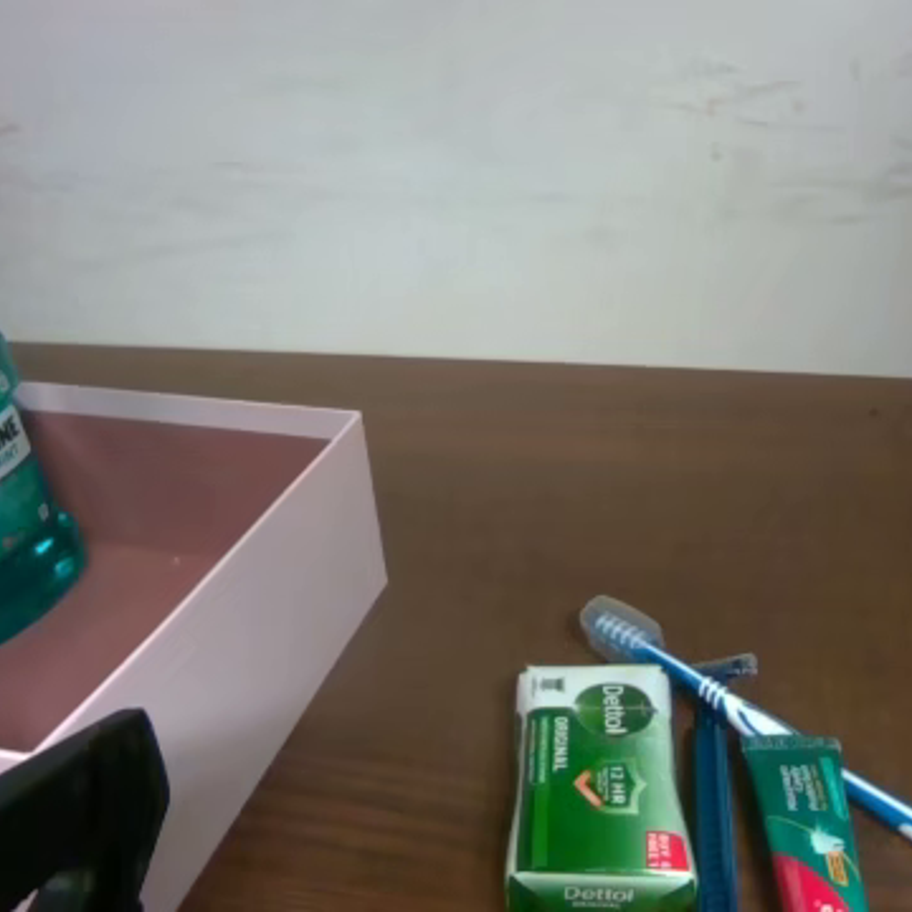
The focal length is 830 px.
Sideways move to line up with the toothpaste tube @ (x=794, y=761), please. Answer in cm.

Right 8.0cm

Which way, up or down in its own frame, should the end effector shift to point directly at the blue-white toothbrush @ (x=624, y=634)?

Down

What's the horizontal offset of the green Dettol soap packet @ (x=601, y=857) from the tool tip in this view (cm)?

Right 1.2cm

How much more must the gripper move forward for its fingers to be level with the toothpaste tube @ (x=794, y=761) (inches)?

5.5in

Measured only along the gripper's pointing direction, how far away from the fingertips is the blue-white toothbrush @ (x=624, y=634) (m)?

0.199m

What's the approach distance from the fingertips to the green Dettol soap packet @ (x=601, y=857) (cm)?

9.5cm

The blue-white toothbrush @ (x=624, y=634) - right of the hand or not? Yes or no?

Yes

